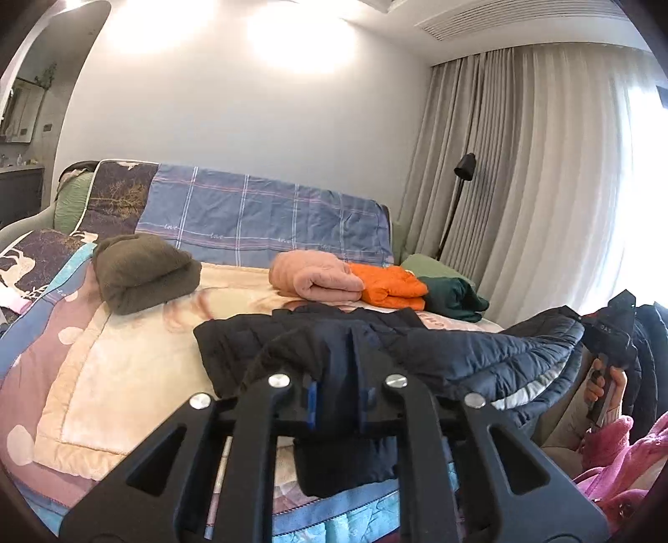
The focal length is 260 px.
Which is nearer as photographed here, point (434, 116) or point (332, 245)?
point (332, 245)

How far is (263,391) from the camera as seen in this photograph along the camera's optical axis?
0.07 m

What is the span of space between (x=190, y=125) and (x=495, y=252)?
191.6 cm

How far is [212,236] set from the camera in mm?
1153

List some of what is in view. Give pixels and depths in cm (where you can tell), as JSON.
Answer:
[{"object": "bed", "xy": [125, 376], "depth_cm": 27.0}, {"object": "black jacket", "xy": [439, 355]}]

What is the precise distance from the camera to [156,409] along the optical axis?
0.24m

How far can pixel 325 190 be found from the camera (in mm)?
1537

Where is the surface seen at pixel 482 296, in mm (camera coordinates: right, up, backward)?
(878, -175, -1345)

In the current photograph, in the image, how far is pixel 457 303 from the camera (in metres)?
0.79

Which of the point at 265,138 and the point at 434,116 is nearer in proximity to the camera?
the point at 265,138

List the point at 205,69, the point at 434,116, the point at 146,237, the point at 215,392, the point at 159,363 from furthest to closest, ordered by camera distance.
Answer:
1. the point at 434,116
2. the point at 205,69
3. the point at 146,237
4. the point at 159,363
5. the point at 215,392

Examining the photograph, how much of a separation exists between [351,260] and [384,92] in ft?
4.35

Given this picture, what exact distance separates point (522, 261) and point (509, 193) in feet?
1.31

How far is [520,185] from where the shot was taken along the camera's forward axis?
1134 mm

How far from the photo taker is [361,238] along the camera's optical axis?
1.57 meters

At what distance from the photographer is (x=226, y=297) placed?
0.62 m

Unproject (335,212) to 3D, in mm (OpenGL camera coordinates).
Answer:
(9, 327, -1535)

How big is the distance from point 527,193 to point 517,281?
0.49 meters
